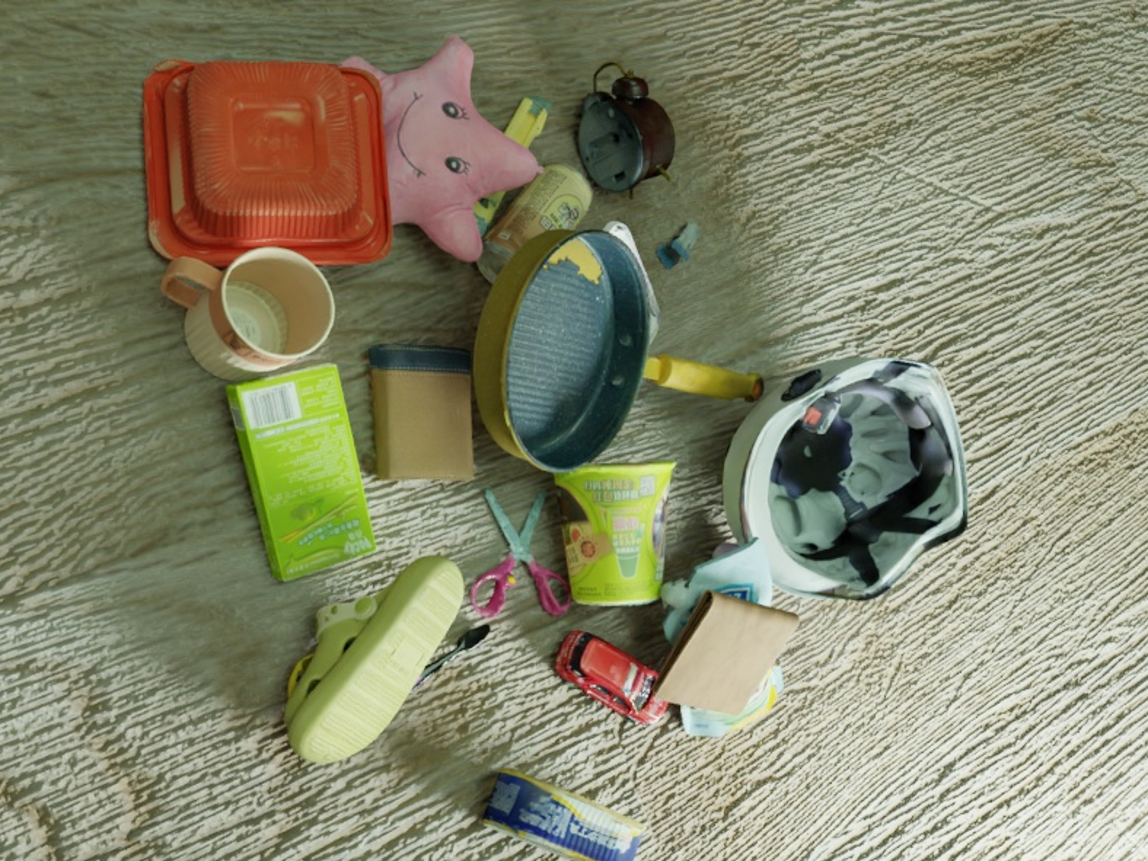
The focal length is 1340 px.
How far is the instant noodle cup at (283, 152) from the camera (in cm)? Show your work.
Opposite edges: (144, 166), (386, 166)
Actual size ≈ 18.7 cm
Apparent size = 386 − 144 = 242 px
Depth = focal length × actual size / apparent size = 1340 × 18.7 / 242 = 103.5 cm
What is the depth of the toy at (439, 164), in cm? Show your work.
Opposite edges: (413, 69), (477, 260)
Actual size ≈ 17.0 cm
Apparent size = √((477 − 413)² + (260 − 69)²) = 201 px
Depth = focal length × actual size / apparent size = 1340 × 17.0 / 201 = 113.3 cm
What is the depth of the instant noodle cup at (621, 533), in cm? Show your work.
Opposite edges: (614, 464), (614, 606)
Actual size ≈ 12.6 cm
Apparent size = 606 − 464 = 142 px
Depth = focal length × actual size / apparent size = 1340 × 12.6 / 142 = 118.9 cm
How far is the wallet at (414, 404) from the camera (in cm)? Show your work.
Opposite edges: (422, 345), (423, 480)
Actual size ≈ 11.4 cm
Apparent size = √((423 − 422)² + (480 − 345)²) = 135 px
Depth = focal length × actual size / apparent size = 1340 × 11.4 / 135 = 113.2 cm
